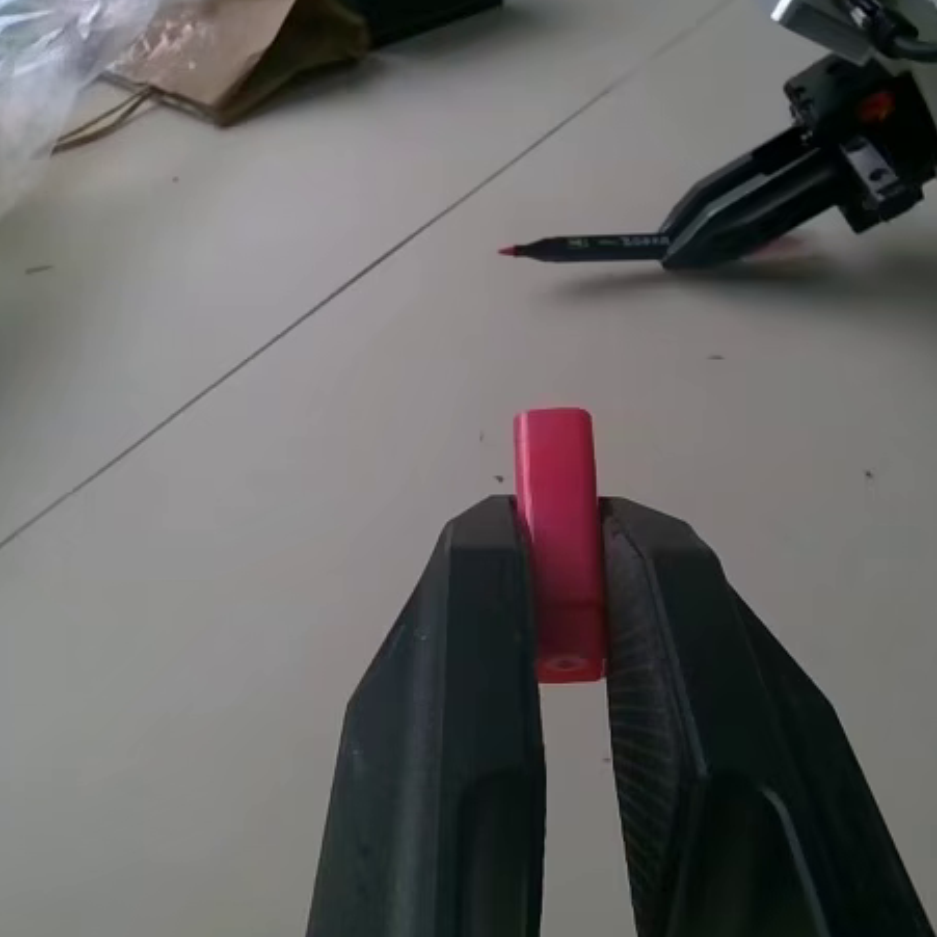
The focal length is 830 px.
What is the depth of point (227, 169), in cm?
38.5
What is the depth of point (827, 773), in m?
0.061
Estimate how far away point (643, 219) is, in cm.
34.6
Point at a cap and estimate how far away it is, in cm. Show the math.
Location: (559, 543)
Edges: (550, 410), (570, 682)
Apparent size = sqrt((570 - 550)^2 + (682 - 410)^2) = 273 px
Actual size ≈ 3.1 cm
Depth = focal length * actual size / apparent size = 830 * 3.1 / 273 = 9.4 cm
